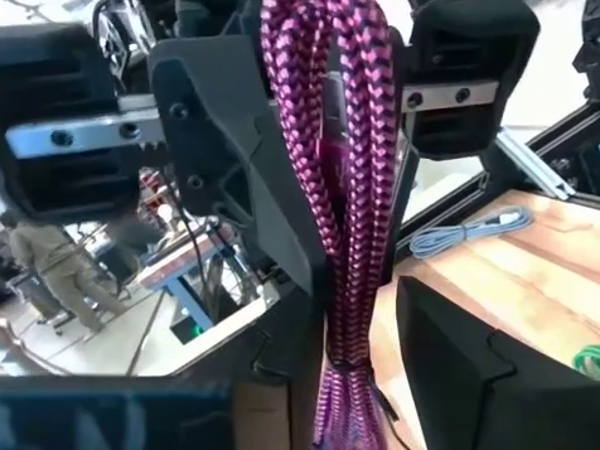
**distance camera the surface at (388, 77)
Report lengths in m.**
0.080 meters

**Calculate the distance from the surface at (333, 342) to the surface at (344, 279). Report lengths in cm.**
1.8 centimeters

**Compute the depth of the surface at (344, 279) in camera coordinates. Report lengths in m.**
0.099 meters

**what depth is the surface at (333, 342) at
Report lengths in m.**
0.104 meters

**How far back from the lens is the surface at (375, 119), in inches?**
3.3 inches

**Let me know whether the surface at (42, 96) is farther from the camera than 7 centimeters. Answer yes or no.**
yes

